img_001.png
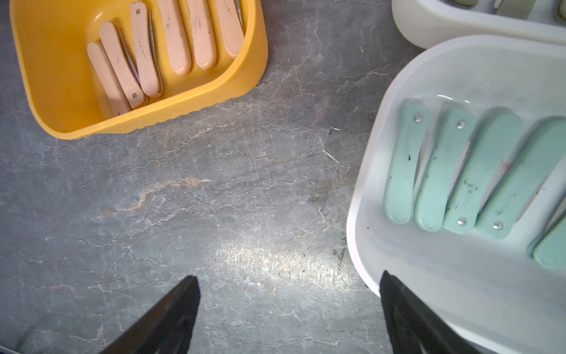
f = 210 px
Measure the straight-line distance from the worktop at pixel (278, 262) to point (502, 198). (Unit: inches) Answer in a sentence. Taking depth into account, the worktop at pixel (278, 262) and point (502, 198) are 8.1 inches apart.
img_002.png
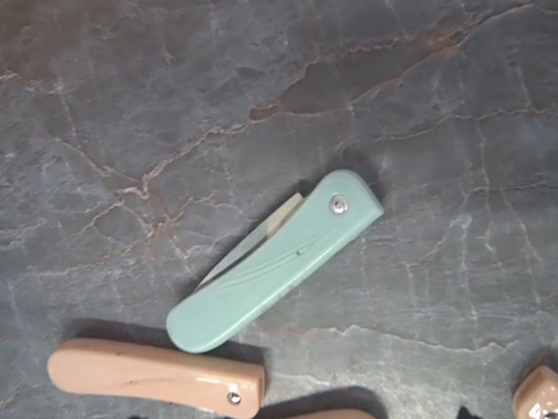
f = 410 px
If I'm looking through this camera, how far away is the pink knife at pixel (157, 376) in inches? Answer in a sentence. The depth at the pink knife at pixel (157, 376) is 6.7 inches.
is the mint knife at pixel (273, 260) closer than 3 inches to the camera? No
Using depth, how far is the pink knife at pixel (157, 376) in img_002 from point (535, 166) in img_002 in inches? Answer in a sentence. In the real scene, the pink knife at pixel (157, 376) in img_002 and point (535, 166) in img_002 are separated by 6.2 inches, point to point.
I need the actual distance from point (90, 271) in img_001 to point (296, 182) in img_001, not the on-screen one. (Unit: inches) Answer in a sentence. The distance of point (90, 271) in img_001 from point (296, 182) in img_001 is about 12.6 inches.
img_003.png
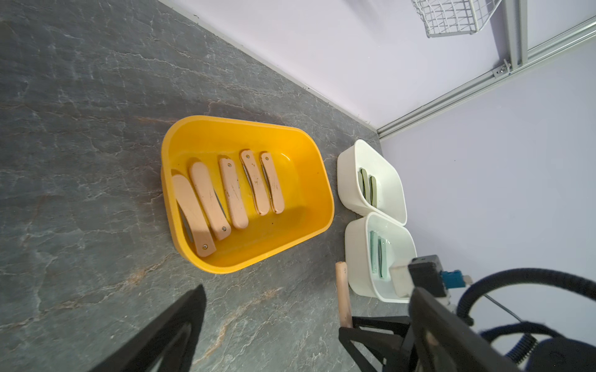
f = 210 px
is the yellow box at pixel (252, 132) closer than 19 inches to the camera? Yes
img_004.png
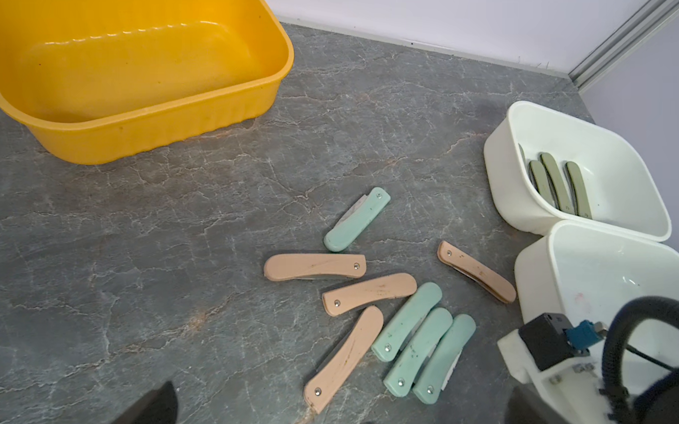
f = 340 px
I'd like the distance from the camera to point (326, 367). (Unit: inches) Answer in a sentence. Point (326, 367) sits 11.1 inches from the camera.
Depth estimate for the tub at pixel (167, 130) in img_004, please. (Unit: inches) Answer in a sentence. Seen from the camera, the tub at pixel (167, 130) in img_004 lies at a depth of 11.7 inches.
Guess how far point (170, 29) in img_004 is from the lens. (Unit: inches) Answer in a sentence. The distance between the lens and point (170, 29) in img_004 is 15.0 inches.
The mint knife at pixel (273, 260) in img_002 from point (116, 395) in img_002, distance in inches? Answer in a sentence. Measured in 3D, the distance from the mint knife at pixel (273, 260) in img_002 to point (116, 395) in img_002 is 4.0 inches.
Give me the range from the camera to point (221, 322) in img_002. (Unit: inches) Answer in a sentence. The picture puts point (221, 322) in img_002 at a depth of 6.3 inches.
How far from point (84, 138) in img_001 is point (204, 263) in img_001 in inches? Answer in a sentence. Going straight from point (204, 263) in img_001 to point (84, 138) in img_001 covers 8.9 inches.
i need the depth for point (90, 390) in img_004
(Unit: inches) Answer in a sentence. The depth at point (90, 390) in img_004 is 8.9 inches.
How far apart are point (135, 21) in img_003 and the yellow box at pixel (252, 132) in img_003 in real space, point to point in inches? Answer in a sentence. The segment joining point (135, 21) in img_003 and the yellow box at pixel (252, 132) in img_003 has a length of 8.1 inches.
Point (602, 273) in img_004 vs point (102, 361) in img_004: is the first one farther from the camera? Yes
